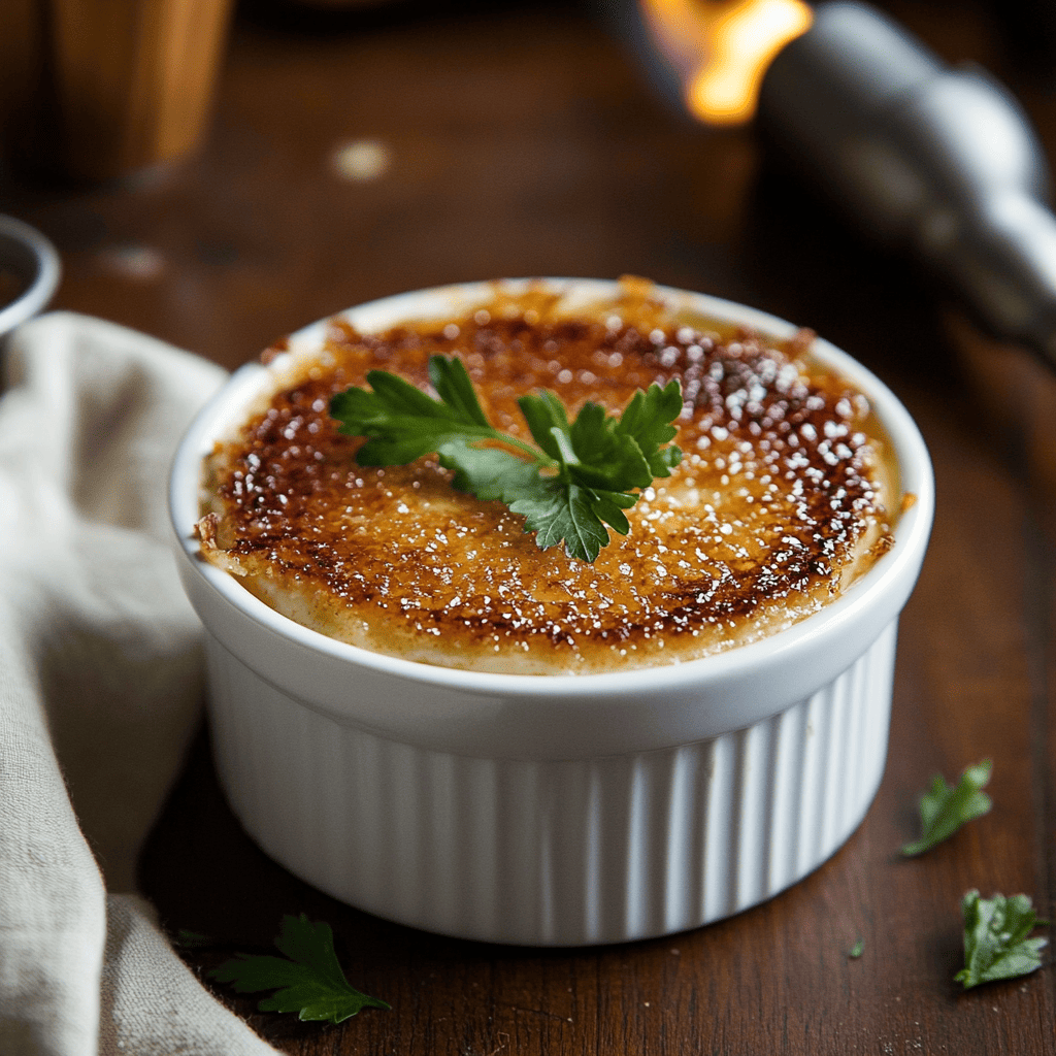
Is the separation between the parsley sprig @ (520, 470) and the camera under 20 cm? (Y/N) N.
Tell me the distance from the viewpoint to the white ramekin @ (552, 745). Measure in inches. Maybe 9.5 in.
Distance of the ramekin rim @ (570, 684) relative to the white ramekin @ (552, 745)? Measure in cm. Around 0.8 cm, point to point.
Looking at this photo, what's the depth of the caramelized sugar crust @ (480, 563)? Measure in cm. 25.6 cm from the camera.
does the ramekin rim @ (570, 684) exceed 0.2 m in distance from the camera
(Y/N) Y.
